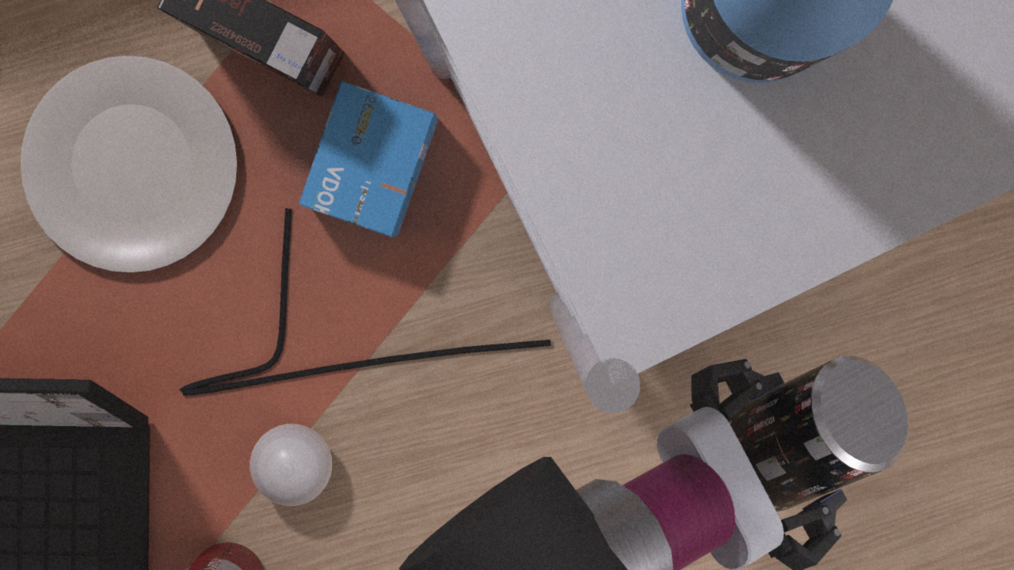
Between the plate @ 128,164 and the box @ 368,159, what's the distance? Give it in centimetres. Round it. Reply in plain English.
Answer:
The distance separating the plate @ 128,164 and the box @ 368,159 is roughly 19 centimetres.
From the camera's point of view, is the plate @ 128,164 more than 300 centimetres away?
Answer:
No.
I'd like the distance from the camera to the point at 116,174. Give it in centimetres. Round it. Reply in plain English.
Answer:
In this image, the depth of the point at 116,174 is roughly 140 centimetres.
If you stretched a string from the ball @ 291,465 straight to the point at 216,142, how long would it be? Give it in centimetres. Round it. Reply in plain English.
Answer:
The ball @ 291,465 and the point at 216,142 sit about 23 centimetres from each other.
